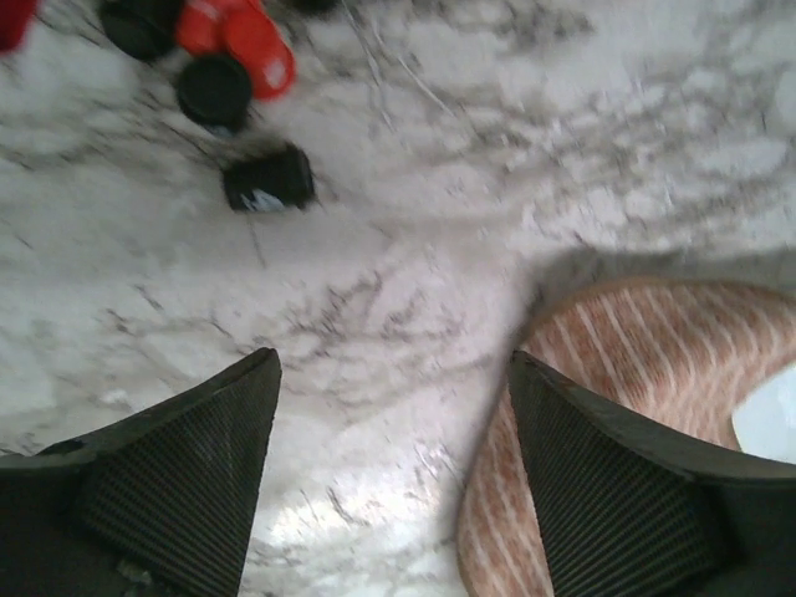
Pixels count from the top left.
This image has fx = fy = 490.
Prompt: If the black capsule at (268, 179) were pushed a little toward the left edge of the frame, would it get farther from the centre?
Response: yes

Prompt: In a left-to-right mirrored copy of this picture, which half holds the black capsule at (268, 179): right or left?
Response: right

